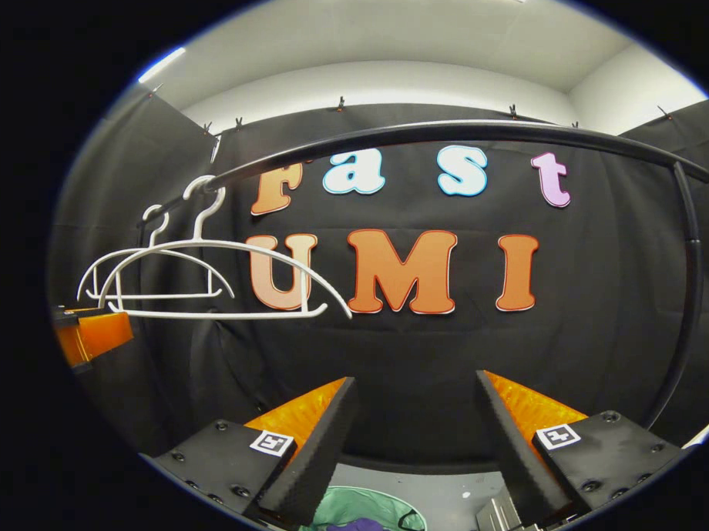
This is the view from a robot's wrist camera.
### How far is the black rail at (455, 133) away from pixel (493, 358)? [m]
0.875 m

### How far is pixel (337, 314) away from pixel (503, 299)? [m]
0.605 m

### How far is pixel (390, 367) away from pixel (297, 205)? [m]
0.801 m

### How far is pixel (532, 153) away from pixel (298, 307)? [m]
1.241 m

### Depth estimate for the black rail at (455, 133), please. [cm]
14.7 cm

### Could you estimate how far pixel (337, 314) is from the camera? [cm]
88.6 cm

